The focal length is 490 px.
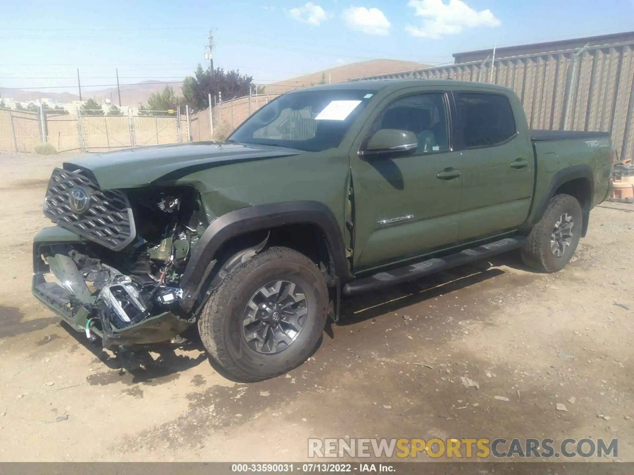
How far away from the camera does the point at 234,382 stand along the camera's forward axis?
132 inches

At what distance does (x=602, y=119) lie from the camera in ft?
34.2

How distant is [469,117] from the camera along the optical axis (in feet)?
14.1

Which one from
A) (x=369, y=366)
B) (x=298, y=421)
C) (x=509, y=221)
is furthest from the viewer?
(x=509, y=221)

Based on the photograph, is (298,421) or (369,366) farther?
(369,366)

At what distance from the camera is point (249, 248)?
10.5 feet

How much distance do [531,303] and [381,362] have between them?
1957mm

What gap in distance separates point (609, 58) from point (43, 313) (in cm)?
1116

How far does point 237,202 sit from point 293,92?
1996mm

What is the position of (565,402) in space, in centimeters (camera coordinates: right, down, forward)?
(160, 106, 311)

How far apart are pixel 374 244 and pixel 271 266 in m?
0.88

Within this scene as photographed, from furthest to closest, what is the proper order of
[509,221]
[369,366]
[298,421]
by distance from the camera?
[509,221] → [369,366] → [298,421]

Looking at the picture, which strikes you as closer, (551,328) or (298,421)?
(298,421)

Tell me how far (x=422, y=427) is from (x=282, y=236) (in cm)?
153

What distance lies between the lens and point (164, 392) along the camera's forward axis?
323cm

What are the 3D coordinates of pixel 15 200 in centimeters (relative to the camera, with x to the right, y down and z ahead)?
(-578, -71, 931)

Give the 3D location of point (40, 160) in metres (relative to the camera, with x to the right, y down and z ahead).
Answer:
(-10.23, -2.84, 17.97)

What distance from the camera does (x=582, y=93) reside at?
10.6 metres

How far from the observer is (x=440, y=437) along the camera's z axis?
2.79m

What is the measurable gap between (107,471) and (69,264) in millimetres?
1534

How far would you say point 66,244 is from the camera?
11.7ft

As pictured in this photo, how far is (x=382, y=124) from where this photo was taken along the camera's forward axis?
3699 millimetres

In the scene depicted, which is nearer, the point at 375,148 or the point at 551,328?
the point at 375,148
